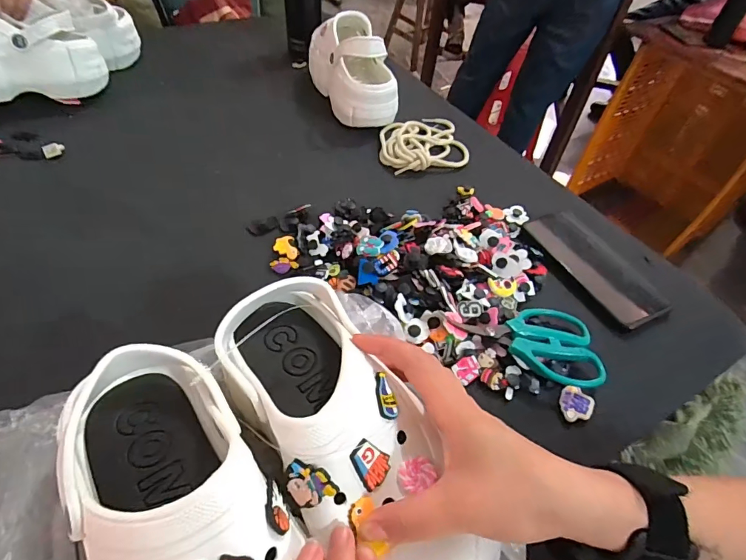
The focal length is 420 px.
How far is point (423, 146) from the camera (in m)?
0.600
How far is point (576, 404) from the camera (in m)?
0.358
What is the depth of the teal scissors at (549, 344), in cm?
38.9
